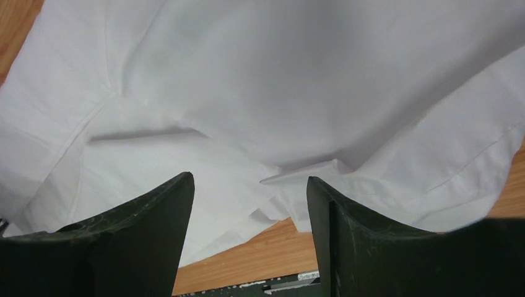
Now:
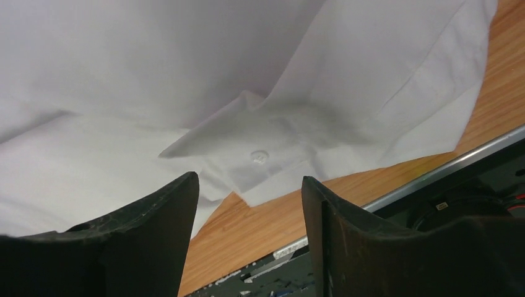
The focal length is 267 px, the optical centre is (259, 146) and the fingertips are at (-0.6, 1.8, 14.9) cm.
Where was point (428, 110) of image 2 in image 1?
[457, 201]
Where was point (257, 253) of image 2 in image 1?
[285, 270]
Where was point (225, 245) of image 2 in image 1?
[261, 256]
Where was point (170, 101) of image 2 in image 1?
[278, 148]
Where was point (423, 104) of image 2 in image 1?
[454, 196]
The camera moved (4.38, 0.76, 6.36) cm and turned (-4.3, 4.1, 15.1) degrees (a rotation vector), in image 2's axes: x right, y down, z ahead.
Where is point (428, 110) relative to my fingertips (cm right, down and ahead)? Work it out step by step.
Match in image 1: (457, 201)
Lens distortion: small
Without the rotation = (457, 201) rotated by (4.3, -4.1, -15.1) degrees = (432, 131)
Shift in y = 131 - 110 = 21 px
Pixels from centre = 131 - 146 = -15 px
Depth = (focal length * move down - pixels from centre * move ahead) / shift = (267 * 0.76 - (-15) * 6.36) / 21 = (202.92 - (-95.4)) / 21 = 298.32 / 21 = 14.2 cm
Right of the camera = (x - centre x) * depth / focal length = (428 - 259) * 14.2 / 267 = 9.0 cm
Down from the camera = (y - centre y) * depth / focal length = (110 - 146) * 14.2 / 267 = -1.9 cm
Offset = (right, down, depth) - fingertips = (9.0, -1.9, 14.2) - (-0.6, 1.8, 14.9) = (9.6, -3.7, -0.7) cm
Would the fingertips close on that exact spot? no
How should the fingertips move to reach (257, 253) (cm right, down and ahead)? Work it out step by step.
Match in image 1: (285, 270)
Lens distortion: small
Without the rotation = (285, 270) rotated by (4.3, -4.1, -15.1) degrees = (293, 238)
Shift in x = 293 - 257 = 36 px
Pixels from centre = 293 - 259 = 34 px
Depth = (focal length * move right - pixels from centre * move ahead) / shift = (267 * 4.38 - 34 * 6.36) / 36 = (1169.46 - 216.24) / 36 = 953.22 / 36 = 26.5 cm
Right of the camera = (x - centre x) * depth / focal length = (257 - 259) * 26.5 / 267 = -0.2 cm
Down from the camera = (y - centre y) * depth / focal length = (253 - 146) * 26.5 / 267 = 10.6 cm
Offset = (right, down, depth) - fingertips = (-0.2, 10.6, 26.5) - (-0.6, 1.8, 14.9) = (0.4, 8.8, 11.6) cm
Would the fingertips close on that exact spot? no
